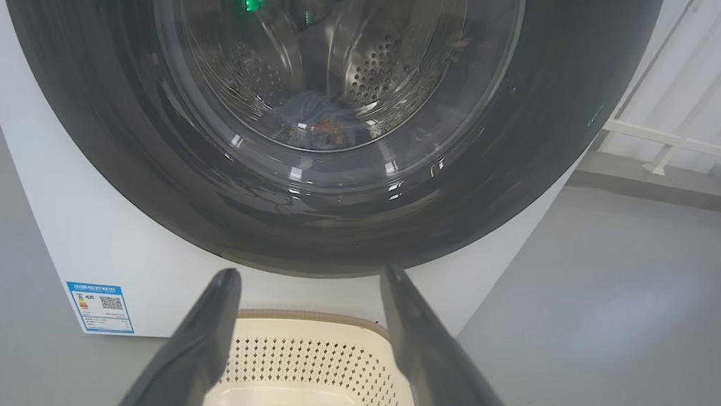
**What depth would a depth sensor at the camera report for the point at 306,184?**
349 mm

**What depth would a depth sensor at the camera report for the point at 534,11?**
280 mm

**What depth would a depth sensor at the camera report for the point at 551,382?**
600 mm

**What depth would a depth sensor at the camera report for the point at 145,335?**
454 mm

**What depth would a depth sensor at the camera report for the point at 108,137?**
262 mm

**What depth would a depth sensor at the camera report for the point at 71,26?**
217 mm

**Find the distance between the point at 296,203 and the camera.**
340 mm

